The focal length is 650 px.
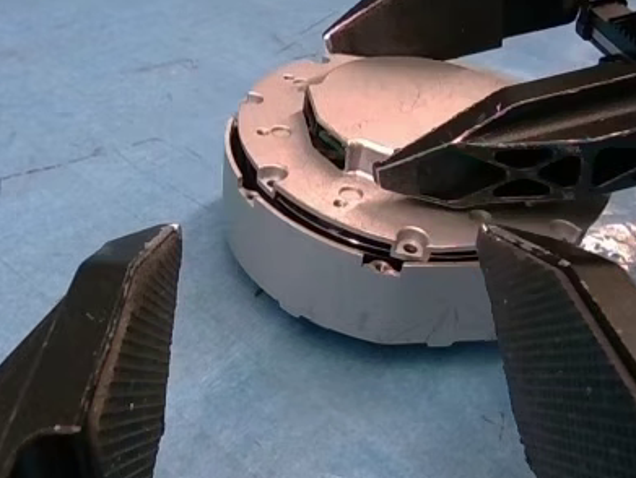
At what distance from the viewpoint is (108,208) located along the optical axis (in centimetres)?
19.2

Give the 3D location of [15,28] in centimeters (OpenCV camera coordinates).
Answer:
(-14.5, -10.1, 29.2)

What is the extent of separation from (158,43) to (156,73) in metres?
0.037

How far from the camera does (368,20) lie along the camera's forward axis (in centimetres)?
16.9

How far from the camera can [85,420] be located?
0.062 meters

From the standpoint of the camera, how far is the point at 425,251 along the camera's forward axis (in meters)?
0.134

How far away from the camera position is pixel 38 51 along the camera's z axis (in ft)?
0.905

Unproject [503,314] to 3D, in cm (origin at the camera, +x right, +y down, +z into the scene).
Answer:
(2.9, 1.2, 10.4)

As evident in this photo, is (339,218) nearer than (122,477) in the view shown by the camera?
No

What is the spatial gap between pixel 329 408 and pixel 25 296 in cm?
8.1

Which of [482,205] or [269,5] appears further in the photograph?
[269,5]

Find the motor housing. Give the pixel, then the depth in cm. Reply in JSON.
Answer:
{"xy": [342, 270], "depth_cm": 14.2}

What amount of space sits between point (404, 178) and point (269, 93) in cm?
6.0

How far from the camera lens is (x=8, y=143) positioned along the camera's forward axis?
213 millimetres

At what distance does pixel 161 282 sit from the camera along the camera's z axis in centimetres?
9.3

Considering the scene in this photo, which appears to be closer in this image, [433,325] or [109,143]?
[433,325]

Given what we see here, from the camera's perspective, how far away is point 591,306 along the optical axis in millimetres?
77

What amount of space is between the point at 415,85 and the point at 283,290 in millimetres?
62
